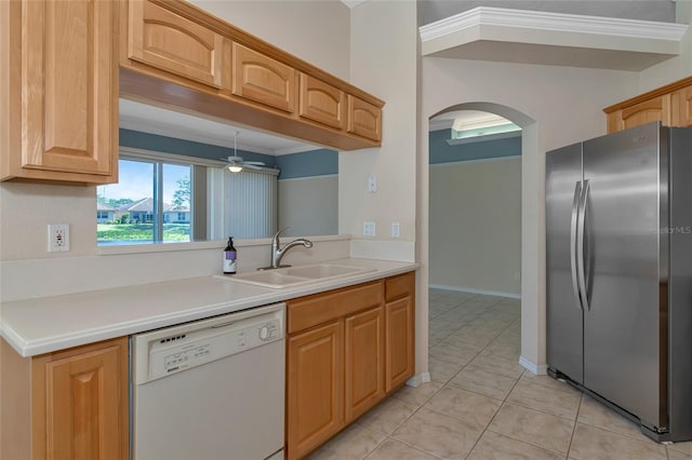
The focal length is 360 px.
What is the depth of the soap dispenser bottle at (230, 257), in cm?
202.0
